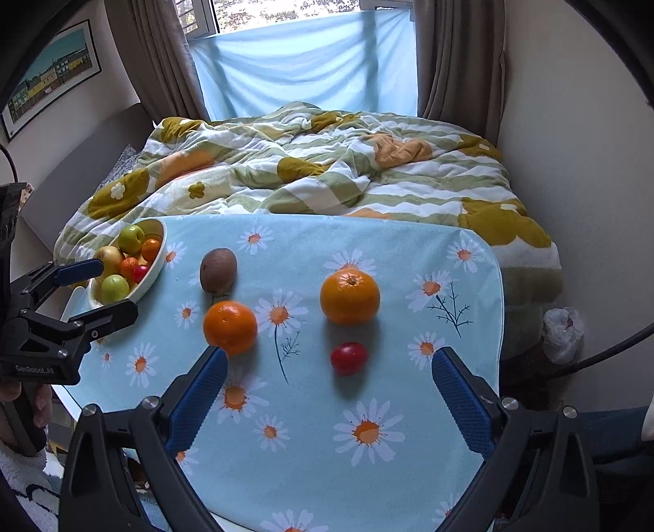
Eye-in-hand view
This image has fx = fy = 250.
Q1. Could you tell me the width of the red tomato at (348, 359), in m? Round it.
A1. Roughly 0.03 m

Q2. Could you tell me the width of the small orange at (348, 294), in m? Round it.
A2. Roughly 0.06 m

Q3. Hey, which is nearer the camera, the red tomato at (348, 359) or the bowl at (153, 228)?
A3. The red tomato

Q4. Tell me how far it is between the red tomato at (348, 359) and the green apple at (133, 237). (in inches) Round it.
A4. Roughly 16 in

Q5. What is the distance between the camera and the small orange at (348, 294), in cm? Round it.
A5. Roughly 23 cm

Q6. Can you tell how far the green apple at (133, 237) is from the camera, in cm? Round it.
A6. Roughly 33 cm

